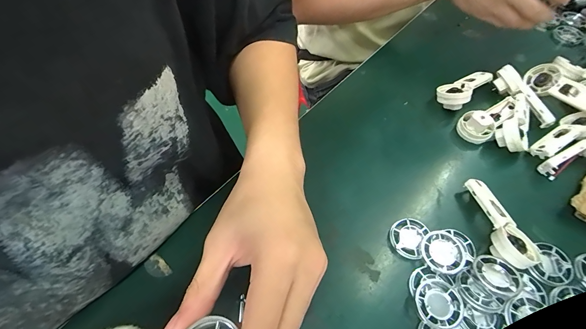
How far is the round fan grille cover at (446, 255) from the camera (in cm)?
28.0
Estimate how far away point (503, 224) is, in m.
0.28
